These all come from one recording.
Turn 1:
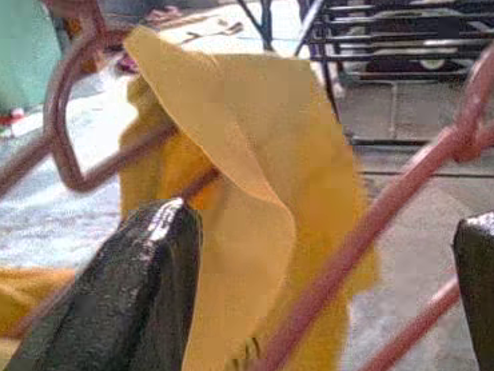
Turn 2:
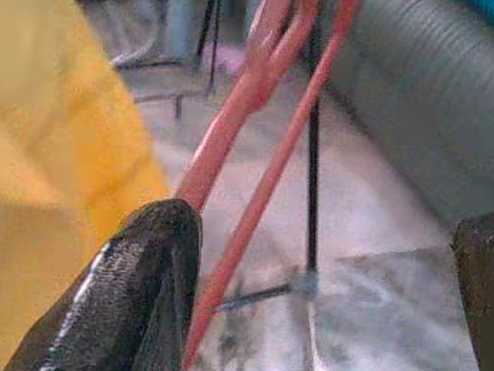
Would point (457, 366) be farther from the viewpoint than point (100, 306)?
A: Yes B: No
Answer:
A
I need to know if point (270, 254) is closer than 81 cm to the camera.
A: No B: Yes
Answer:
A
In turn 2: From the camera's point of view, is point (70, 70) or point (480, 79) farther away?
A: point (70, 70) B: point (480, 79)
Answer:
B
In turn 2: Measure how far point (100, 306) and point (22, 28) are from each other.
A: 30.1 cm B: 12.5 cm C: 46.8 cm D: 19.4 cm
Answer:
D
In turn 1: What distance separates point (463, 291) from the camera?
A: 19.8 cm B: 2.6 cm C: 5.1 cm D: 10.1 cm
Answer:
D
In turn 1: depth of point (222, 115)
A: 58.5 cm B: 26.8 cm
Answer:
B
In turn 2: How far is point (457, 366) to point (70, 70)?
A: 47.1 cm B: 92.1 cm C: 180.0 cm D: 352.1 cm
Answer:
B
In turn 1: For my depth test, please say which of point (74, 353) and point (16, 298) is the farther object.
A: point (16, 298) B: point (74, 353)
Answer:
A
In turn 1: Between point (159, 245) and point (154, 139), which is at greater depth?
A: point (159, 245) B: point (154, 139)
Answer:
B
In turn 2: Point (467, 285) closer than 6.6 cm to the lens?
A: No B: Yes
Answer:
A
